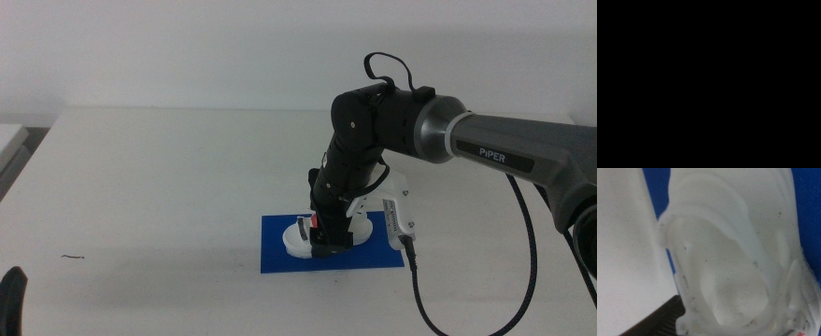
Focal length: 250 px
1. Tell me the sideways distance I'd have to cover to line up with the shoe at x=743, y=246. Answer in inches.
Left: 0.3 inches
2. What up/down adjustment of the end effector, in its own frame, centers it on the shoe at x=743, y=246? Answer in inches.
Up: 1.4 inches
